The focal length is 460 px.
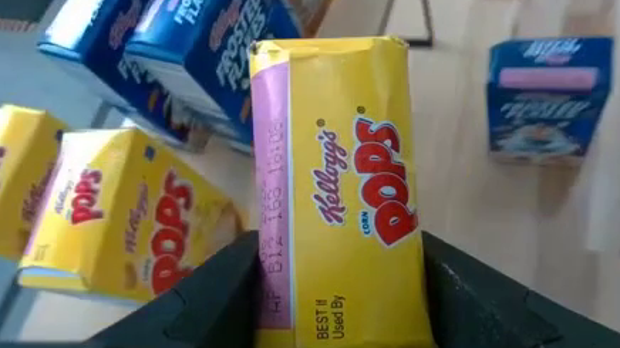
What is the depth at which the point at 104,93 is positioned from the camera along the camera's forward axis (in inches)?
11.03

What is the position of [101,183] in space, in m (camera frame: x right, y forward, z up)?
(-0.088, 0.192, -0.004)

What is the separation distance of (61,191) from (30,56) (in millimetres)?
2545

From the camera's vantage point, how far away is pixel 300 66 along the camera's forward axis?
9.5 centimetres

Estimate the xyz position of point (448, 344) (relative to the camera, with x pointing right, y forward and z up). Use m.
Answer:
(0.025, 0.083, -0.030)

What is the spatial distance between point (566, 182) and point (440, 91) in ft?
0.471

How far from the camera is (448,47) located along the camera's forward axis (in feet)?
1.568

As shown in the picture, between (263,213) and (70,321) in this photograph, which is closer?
(263,213)

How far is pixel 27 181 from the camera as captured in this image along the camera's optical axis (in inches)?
8.97

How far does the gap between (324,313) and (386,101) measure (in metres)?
0.043

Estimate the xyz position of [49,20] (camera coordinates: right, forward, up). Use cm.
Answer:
(-135.6, 234.1, 79.8)

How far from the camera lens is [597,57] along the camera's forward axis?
288 mm

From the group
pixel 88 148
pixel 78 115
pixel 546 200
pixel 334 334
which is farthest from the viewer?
pixel 78 115

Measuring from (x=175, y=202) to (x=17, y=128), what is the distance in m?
0.088

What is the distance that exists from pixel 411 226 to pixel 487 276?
0.63 inches

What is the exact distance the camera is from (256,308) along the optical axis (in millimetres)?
88

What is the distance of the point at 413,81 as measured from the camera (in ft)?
1.561

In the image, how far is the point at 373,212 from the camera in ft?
0.285

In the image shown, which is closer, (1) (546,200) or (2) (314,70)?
(2) (314,70)

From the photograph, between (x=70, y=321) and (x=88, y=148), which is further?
(x=70, y=321)

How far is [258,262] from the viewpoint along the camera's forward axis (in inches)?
3.55

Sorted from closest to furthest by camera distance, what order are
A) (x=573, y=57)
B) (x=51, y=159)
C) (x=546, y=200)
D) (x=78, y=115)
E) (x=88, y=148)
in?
(x=88, y=148) < (x=51, y=159) < (x=573, y=57) < (x=546, y=200) < (x=78, y=115)

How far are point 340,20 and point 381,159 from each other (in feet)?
0.912
